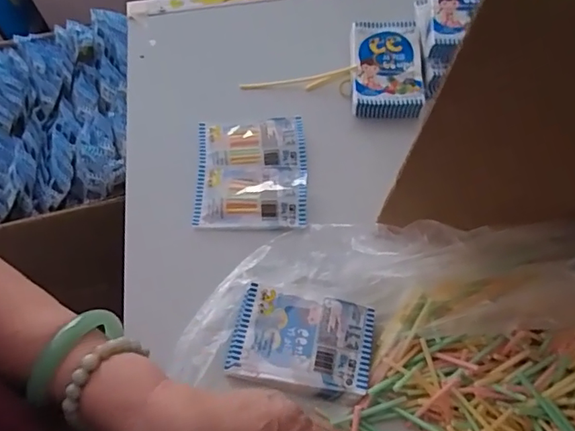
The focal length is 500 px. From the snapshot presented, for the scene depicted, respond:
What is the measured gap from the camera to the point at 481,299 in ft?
1.200

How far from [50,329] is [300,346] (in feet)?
0.592

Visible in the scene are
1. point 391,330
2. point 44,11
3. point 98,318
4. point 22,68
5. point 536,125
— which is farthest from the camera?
point 44,11

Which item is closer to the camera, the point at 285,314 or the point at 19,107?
the point at 285,314

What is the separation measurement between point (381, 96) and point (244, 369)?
28.9 cm

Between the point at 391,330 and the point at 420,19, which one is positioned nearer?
the point at 391,330

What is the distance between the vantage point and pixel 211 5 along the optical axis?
0.596m

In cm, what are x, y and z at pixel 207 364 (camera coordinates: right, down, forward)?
(-6.3, 11.7, 39.2)

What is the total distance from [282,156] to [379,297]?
0.543 ft

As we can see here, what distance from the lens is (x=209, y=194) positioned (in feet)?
1.546

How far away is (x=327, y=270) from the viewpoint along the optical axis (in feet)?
1.401

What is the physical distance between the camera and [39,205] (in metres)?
0.589

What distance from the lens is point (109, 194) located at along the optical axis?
598 mm

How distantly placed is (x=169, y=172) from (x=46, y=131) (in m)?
0.205

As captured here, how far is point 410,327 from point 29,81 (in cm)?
57.9

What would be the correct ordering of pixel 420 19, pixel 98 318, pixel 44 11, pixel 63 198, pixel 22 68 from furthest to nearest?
1. pixel 44 11
2. pixel 22 68
3. pixel 63 198
4. pixel 420 19
5. pixel 98 318

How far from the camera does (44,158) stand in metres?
0.604

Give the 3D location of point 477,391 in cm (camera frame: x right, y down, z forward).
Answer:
(13.7, 12.7, 36.3)

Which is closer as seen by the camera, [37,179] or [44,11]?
[37,179]

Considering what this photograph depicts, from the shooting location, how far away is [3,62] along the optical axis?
66.6cm

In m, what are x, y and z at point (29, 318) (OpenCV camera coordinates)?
(-0.161, 0.064, 0.311)

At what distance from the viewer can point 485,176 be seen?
0.317m
